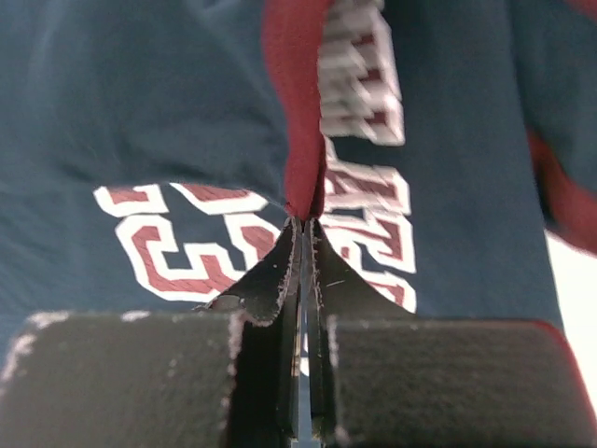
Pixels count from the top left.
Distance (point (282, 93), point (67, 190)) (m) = 0.151
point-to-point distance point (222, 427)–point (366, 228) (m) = 0.139
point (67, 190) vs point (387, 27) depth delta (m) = 0.092
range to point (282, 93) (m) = 0.138
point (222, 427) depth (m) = 0.031
